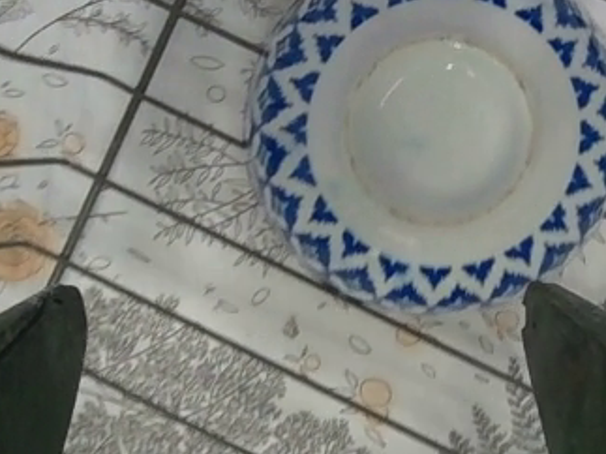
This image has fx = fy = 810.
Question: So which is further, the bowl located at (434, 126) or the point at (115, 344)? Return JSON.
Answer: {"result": "point at (115, 344)"}

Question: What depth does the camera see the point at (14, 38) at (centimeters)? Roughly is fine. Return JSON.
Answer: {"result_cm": 29}

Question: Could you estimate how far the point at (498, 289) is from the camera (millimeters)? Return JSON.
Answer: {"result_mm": 220}

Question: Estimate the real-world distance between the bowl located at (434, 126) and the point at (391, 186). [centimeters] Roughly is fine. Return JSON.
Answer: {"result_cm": 2}

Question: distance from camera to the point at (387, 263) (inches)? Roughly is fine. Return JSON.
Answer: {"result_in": 9}

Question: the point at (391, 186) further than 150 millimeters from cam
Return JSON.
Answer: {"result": true}

